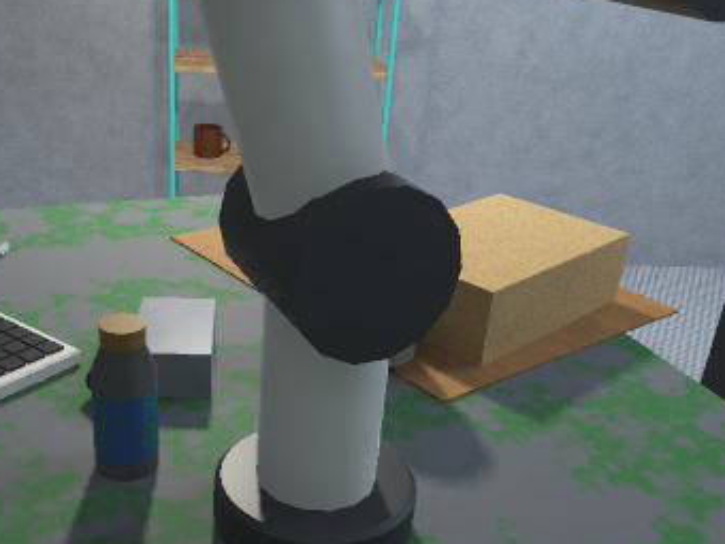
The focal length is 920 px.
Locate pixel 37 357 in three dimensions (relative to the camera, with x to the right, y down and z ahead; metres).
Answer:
(-0.256, 0.067, 0.704)

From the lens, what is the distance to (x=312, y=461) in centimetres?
51.8

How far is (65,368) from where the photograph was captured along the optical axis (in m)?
0.720

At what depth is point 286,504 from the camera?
0.533 m

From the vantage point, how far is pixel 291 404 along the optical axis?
50.8 cm

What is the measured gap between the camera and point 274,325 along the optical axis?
0.501 m

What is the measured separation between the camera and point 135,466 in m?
0.592

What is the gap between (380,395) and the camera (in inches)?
20.66

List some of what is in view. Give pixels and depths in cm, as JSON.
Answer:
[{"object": "bottle", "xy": [124, 400], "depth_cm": 57.0}, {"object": "box", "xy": [523, 276], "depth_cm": 79.5}, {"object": "block", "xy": [182, 344], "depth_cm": 70.0}]

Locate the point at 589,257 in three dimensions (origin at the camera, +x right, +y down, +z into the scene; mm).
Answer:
(205, -12, 868)

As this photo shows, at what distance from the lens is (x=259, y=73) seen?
1.387 feet
